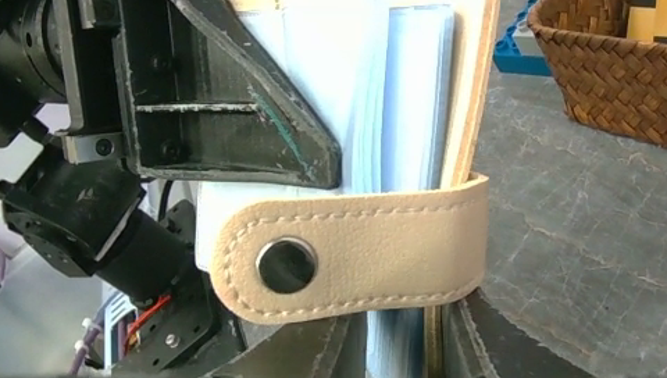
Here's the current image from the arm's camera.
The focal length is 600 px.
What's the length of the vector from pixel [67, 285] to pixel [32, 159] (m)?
approximately 0.264 m
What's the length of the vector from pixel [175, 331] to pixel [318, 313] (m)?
approximately 0.403 m
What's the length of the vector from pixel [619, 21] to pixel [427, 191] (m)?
approximately 0.349 m
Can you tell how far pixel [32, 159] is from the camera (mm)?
approximately 444 mm
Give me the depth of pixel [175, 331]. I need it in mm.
approximately 478 mm
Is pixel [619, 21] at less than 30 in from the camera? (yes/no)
yes
